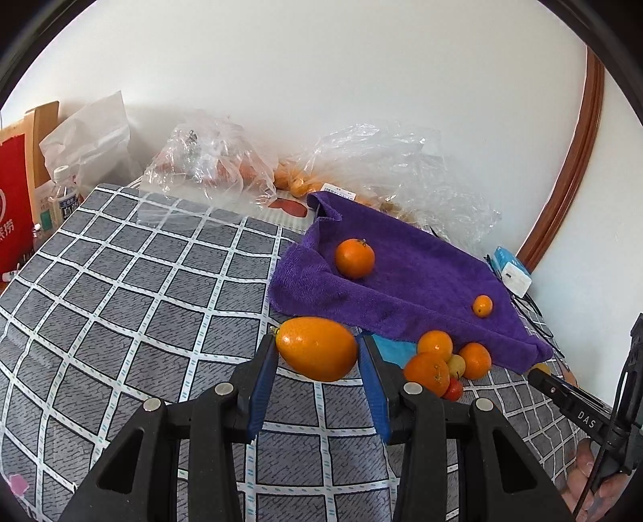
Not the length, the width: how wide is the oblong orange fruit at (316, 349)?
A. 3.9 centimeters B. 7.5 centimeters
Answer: A. 3.9 centimeters
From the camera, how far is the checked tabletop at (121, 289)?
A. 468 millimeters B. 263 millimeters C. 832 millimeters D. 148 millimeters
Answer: D. 148 millimeters
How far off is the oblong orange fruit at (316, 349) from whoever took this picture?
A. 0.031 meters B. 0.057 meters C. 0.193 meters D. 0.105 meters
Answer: D. 0.105 meters
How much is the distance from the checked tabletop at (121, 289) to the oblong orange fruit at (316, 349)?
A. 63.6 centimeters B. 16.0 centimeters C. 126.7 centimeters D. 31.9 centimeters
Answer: B. 16.0 centimeters
